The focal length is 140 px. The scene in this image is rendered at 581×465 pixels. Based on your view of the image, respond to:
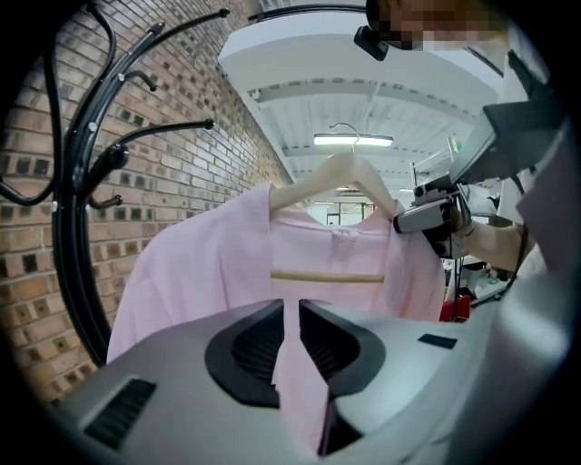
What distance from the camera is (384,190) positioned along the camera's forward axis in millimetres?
159

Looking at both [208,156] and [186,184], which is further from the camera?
[208,156]

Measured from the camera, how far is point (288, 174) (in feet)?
11.085

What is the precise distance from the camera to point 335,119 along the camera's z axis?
6.341 ft

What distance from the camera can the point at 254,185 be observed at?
4.825 ft

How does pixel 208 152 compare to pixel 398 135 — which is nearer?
pixel 208 152

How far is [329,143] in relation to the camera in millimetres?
1965

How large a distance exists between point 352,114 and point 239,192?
7.567 feet

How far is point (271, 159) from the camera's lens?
2049 mm

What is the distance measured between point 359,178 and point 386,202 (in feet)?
0.166

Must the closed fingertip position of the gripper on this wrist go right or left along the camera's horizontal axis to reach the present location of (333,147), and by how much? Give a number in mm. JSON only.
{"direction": "right", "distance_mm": 1006}

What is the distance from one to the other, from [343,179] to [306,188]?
0.171 feet

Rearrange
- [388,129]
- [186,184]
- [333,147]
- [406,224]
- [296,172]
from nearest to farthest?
[406,224] < [186,184] < [388,129] < [333,147] < [296,172]

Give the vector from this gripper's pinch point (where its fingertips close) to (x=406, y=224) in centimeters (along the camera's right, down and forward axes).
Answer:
(14.4, -6.3, 3.8)

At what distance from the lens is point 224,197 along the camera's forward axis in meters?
0.964

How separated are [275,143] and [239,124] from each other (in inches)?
51.15

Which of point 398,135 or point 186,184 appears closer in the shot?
point 186,184

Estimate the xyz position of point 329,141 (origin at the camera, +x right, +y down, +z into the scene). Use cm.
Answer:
(62.0, -147.6, 191.9)

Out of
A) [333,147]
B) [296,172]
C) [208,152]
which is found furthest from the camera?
[296,172]

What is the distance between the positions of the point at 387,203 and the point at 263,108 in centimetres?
248.3

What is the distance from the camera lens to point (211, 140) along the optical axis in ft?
2.463

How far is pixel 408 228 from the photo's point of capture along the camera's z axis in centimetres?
14.8

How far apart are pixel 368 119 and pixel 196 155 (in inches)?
107.01

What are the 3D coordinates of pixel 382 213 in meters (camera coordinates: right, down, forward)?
(0.128, -0.026, 0.168)

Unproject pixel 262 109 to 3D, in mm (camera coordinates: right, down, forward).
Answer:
(-438, -1935, 1687)

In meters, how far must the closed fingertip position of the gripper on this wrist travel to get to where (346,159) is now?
0.168
